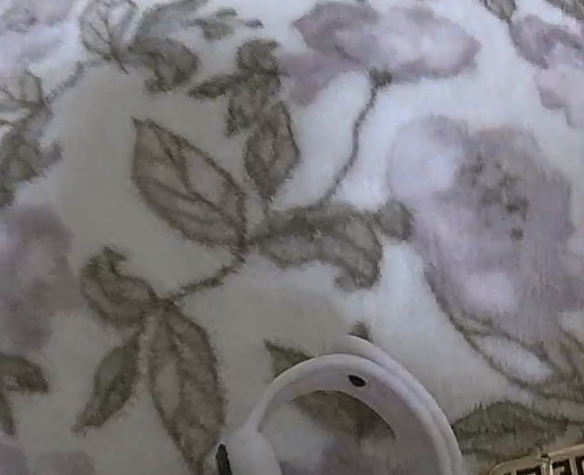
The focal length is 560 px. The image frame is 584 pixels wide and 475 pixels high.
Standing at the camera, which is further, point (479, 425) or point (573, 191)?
point (573, 191)

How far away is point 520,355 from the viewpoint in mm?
142

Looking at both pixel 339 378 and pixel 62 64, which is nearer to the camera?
pixel 339 378

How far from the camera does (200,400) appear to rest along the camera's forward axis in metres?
0.14

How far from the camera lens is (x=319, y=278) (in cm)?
15.5

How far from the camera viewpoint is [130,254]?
0.16 meters

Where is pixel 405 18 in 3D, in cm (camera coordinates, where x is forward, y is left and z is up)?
(20.5, -4.2, 8.8)

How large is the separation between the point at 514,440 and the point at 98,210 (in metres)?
0.14

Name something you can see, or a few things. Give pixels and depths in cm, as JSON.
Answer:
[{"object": "floral blanket", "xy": [63, 146], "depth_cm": 18.2}]

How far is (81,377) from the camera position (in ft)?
0.47

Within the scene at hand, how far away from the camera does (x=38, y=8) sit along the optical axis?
0.736ft

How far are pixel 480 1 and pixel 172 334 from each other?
0.589 feet

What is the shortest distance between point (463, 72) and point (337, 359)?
0.12 m

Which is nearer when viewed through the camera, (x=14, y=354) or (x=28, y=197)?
(x=14, y=354)

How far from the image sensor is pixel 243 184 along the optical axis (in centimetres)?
17.0

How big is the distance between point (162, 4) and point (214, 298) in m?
0.14

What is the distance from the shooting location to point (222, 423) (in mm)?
137

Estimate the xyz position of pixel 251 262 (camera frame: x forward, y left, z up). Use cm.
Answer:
(15.8, 1.1, -0.7)
